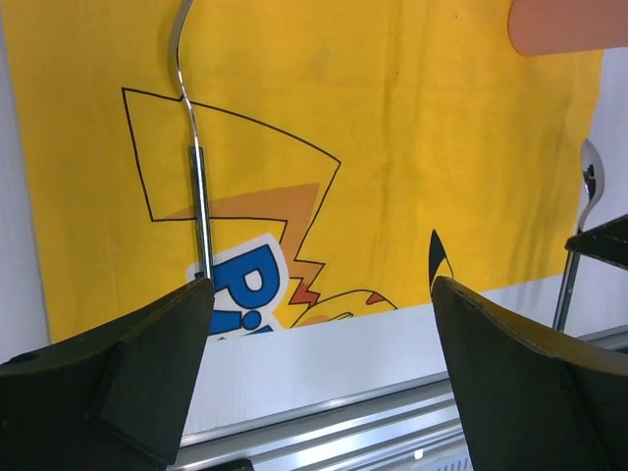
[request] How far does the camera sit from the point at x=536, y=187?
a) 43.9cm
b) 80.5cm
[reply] a
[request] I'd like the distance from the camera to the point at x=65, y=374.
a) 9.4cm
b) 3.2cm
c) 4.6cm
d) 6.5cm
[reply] d
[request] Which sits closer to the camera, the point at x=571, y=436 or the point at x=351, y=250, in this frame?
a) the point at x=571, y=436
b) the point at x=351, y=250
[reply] a
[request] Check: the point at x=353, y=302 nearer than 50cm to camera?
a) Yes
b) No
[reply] a
